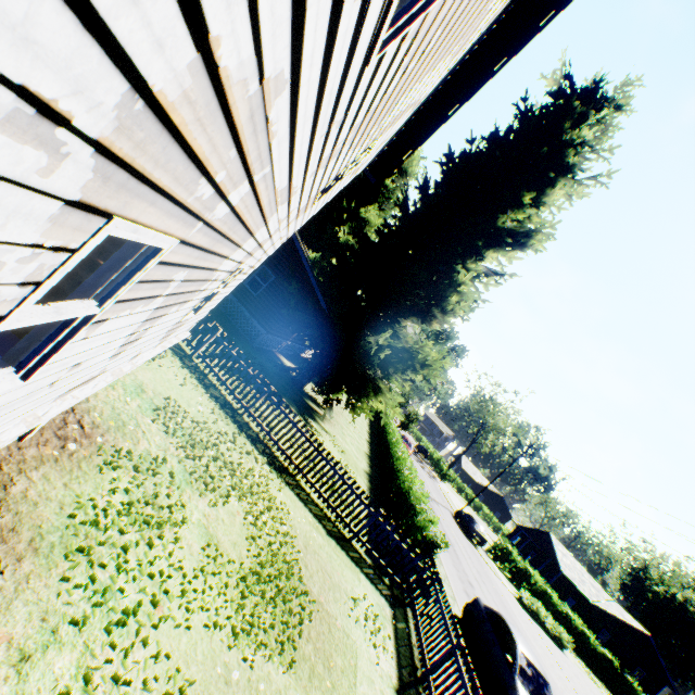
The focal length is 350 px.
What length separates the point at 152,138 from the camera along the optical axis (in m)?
1.36

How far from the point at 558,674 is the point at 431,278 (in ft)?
77.1

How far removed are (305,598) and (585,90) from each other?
27.1 meters

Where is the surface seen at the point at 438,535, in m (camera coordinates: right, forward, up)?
(3.04, 11.64, -6.31)

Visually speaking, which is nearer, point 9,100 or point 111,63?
point 9,100

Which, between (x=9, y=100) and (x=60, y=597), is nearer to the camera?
(x=9, y=100)

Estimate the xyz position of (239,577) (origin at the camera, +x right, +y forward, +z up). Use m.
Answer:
(-1.75, 5.62, -3.72)

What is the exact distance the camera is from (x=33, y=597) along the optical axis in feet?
11.0

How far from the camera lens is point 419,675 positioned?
25.5 feet

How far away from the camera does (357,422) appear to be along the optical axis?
99.7ft

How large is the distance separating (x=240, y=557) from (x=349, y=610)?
10.4ft

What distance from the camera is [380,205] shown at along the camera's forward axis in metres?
33.1

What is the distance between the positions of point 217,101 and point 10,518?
474 centimetres

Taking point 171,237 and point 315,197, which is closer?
point 171,237

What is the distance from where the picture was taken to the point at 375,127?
521cm

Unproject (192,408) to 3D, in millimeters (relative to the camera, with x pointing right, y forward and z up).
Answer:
(-3855, 8656, -1528)

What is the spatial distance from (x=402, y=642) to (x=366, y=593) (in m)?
1.35

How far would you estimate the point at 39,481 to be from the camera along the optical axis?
425 centimetres

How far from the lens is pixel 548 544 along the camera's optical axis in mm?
42594

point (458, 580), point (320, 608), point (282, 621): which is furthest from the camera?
point (458, 580)

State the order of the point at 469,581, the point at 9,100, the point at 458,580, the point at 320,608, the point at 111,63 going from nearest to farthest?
the point at 9,100 < the point at 111,63 < the point at 320,608 < the point at 458,580 < the point at 469,581

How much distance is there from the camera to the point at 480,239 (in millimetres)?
18984

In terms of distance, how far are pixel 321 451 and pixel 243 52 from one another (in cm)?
1023
